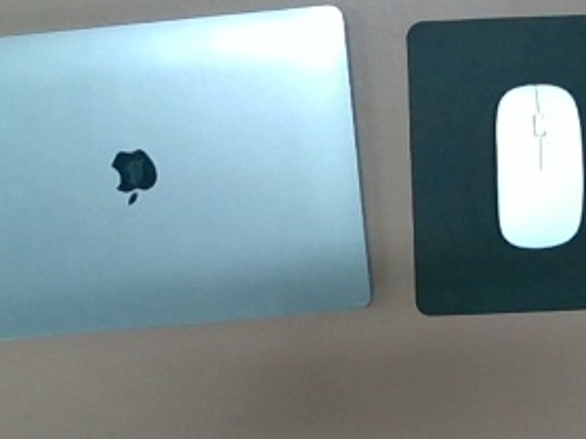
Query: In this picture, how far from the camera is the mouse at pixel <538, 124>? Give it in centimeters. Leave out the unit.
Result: 56.3
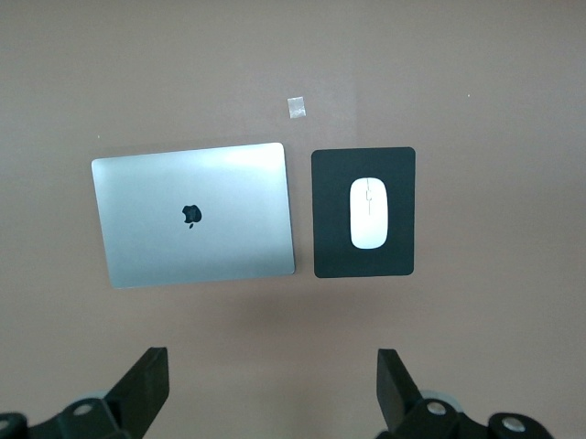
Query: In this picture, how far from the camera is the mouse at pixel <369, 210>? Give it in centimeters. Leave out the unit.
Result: 56.6
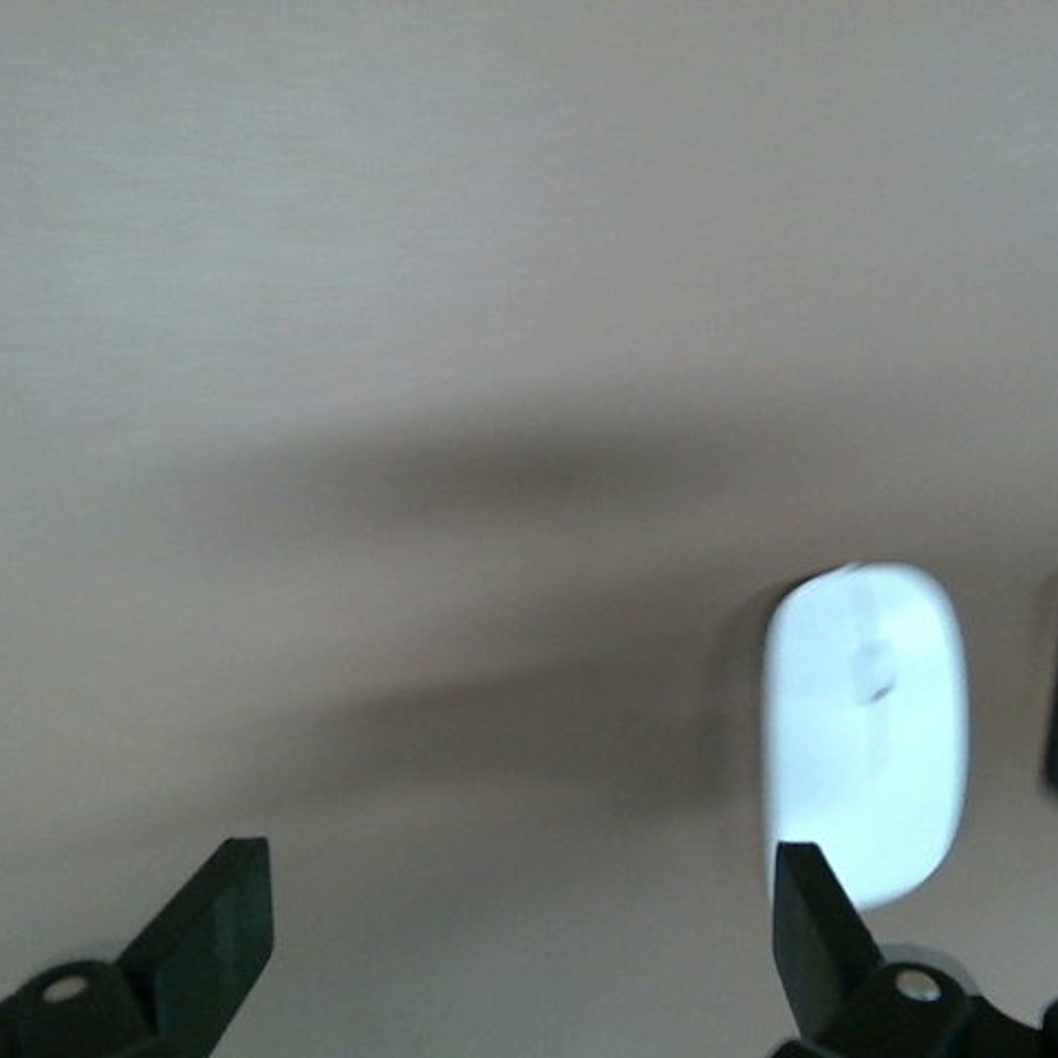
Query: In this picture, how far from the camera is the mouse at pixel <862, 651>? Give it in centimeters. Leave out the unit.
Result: 25.2
